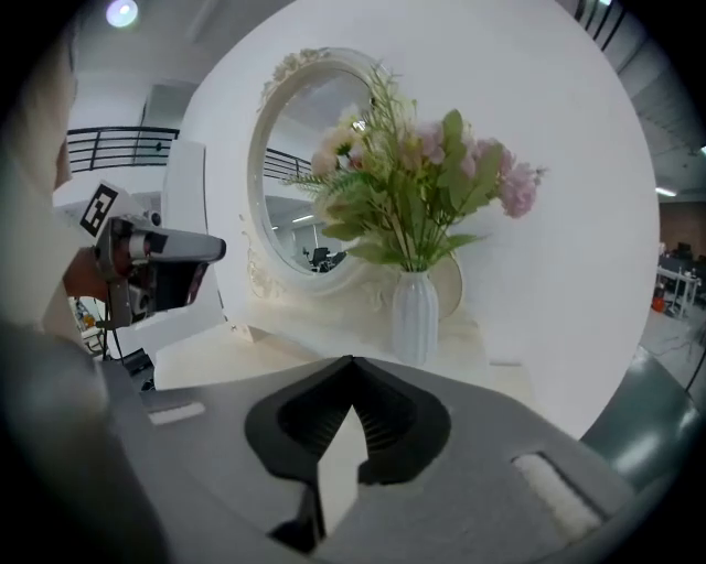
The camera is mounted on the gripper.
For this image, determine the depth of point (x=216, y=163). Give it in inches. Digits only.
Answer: 26.0
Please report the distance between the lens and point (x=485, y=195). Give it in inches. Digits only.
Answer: 4.9
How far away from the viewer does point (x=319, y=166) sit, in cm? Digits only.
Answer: 15.6
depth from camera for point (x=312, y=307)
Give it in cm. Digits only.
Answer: 42.7
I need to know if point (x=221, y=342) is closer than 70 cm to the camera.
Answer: yes
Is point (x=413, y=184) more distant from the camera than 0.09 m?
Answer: yes
